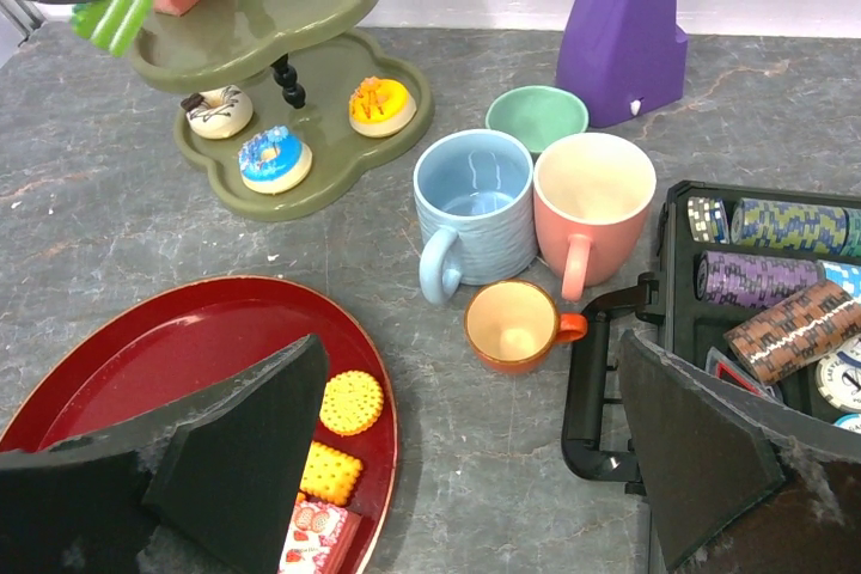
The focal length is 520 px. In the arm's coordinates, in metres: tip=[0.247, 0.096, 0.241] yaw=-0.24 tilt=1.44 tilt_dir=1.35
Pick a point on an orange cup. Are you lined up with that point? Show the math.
Orange cup: pixel (514, 323)
Spot straight below the gripper: (509, 493)
Error right in the picture ≈ 0.009 m
Error up in the picture ≈ 0.103 m
Picture right, in the arm's axes = (cos(yaw), sin(yaw)) = (cos(-0.24), sin(-0.24)) = (0.971, -0.238)
Picture up, in the arm's axes = (-sin(yaw), cos(yaw)) = (0.238, 0.971)
Move = error right × picture right + error up × picture up = 0.009 × (0.971, -0.238) + 0.103 × (0.238, 0.971) = (0.033, 0.098) m
New position = tip + move = (0.247, 0.096) + (0.033, 0.098) = (0.280, 0.194) m
Distance to move = √(0.033² + 0.098²) = 0.103 m
Lined up (within 0.02 m)? 0.103 ≥ 0.02, so no
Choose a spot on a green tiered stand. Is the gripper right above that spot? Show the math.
Green tiered stand: pixel (237, 42)
Spot straight below the gripper: (509, 493)
Error right in the picture ≈ -0.198 m
Error up in the picture ≈ 0.312 m
Picture right, in the arm's axes = (cos(yaw), sin(yaw)) = (cos(-0.24), sin(-0.24)) = (0.971, -0.238)
Picture up, in the arm's axes = (-sin(yaw), cos(yaw)) = (0.238, 0.971)
Move = error right × picture right + error up × picture up = -0.198 × (0.971, -0.238) + 0.312 × (0.238, 0.971) = (-0.118, 0.350) m
New position = tip + move = (0.247, 0.096) + (-0.118, 0.350) = (0.129, 0.446) m
Distance to move = √((-0.118)² + 0.350²) = 0.369 m
Lined up (within 0.02 m)? 0.369 ≥ 0.02, so no
